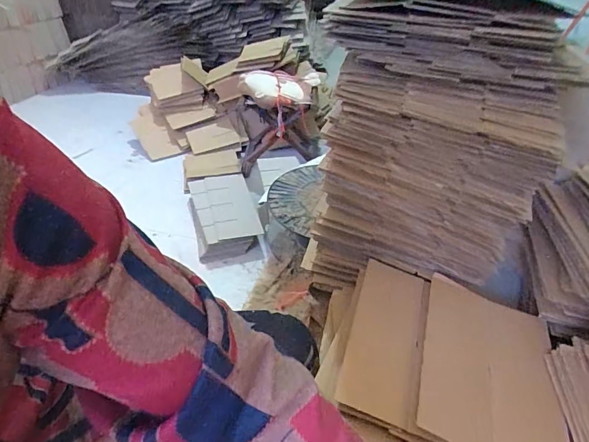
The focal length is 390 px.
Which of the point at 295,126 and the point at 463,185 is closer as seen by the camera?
the point at 463,185

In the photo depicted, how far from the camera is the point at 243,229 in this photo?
1122 millimetres

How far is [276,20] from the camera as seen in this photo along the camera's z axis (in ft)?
6.692

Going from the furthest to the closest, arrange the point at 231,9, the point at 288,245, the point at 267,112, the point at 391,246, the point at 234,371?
the point at 231,9
the point at 267,112
the point at 288,245
the point at 391,246
the point at 234,371

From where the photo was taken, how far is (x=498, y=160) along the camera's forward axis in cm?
39.7

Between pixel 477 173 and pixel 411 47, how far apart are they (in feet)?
0.492

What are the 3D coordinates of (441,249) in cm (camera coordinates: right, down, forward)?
(18.6, 3.6, 49.1)

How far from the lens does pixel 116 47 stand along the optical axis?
6.324 feet

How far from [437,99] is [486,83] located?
0.051m

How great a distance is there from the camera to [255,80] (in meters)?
1.338

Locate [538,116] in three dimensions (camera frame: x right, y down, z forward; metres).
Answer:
(0.240, -0.103, 0.381)

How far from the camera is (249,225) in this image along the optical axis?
3.715ft

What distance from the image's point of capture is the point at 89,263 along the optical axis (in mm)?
180

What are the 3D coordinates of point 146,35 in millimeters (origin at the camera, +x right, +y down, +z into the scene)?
(-747, -935, 1954)

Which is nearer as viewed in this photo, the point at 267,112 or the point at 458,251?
the point at 458,251

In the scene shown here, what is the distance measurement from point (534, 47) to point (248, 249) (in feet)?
2.926

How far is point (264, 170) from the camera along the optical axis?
1213 mm

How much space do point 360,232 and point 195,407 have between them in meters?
0.349

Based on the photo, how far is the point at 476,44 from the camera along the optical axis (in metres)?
0.377

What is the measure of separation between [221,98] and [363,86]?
124.8 cm

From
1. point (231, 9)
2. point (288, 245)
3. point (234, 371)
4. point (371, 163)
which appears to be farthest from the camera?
point (231, 9)

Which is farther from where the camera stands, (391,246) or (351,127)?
(391,246)

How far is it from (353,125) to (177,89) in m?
1.355
